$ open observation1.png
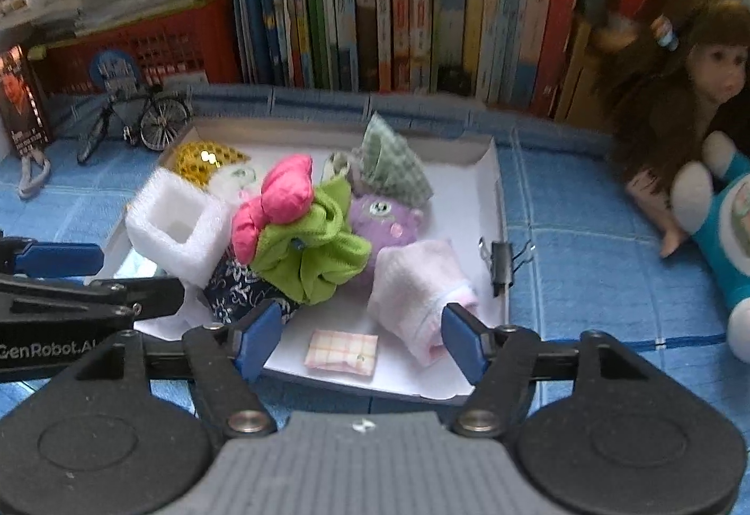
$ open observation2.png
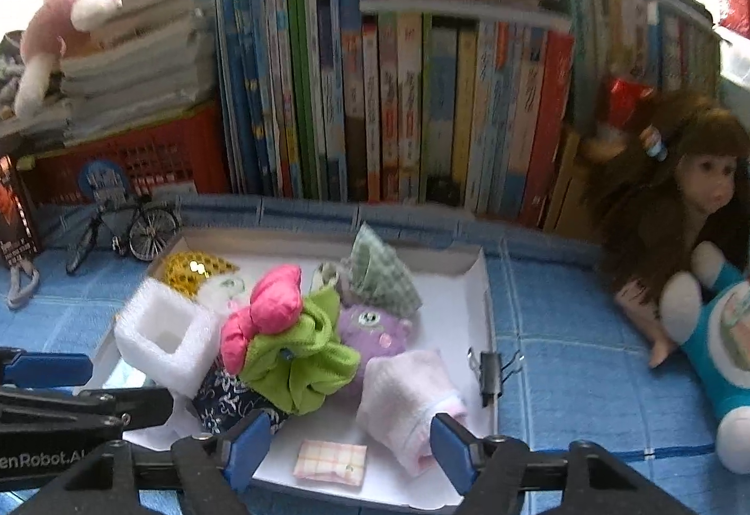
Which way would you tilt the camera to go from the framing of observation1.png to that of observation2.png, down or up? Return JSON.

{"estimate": "up"}

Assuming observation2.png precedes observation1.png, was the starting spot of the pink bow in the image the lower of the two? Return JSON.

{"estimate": "yes"}

